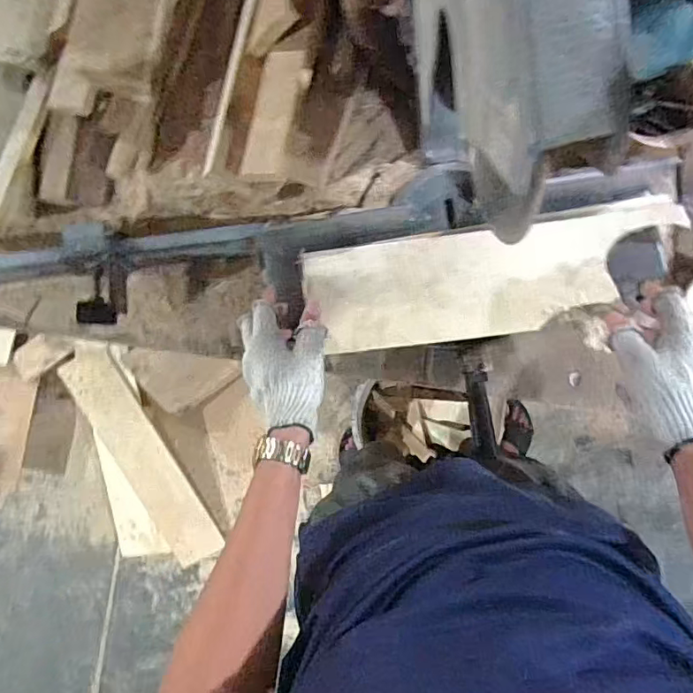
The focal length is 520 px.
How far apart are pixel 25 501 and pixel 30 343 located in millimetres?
456

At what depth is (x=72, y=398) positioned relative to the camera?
55.35 inches

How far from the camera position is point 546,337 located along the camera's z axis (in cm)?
64.4

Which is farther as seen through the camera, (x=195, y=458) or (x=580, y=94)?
(x=195, y=458)

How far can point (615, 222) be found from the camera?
570 millimetres

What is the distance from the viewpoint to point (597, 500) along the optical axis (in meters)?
1.302

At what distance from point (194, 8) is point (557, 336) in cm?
61.6

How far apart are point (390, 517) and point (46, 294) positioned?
1.792 feet

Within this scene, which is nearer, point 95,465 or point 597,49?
point 597,49

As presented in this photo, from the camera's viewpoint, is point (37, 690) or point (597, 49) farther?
point (37, 690)

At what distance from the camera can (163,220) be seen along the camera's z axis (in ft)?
2.272

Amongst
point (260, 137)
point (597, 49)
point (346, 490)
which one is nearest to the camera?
point (597, 49)

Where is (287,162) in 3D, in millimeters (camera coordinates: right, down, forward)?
(-62, -194, 553)

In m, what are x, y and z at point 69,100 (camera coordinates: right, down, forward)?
(-0.337, -0.300, 0.639)

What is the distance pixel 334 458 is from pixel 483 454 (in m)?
0.827

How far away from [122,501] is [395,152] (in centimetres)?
121.5

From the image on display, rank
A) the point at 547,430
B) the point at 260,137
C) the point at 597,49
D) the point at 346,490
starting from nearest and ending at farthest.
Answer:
the point at 597,49 < the point at 260,137 < the point at 346,490 < the point at 547,430

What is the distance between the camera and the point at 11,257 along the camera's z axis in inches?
26.26

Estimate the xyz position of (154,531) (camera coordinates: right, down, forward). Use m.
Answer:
(-0.519, 0.500, 1.416)

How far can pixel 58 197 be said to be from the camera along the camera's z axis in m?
0.678

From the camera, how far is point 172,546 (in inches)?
55.61

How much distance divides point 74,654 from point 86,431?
62.2cm

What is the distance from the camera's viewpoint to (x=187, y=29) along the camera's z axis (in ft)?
2.188
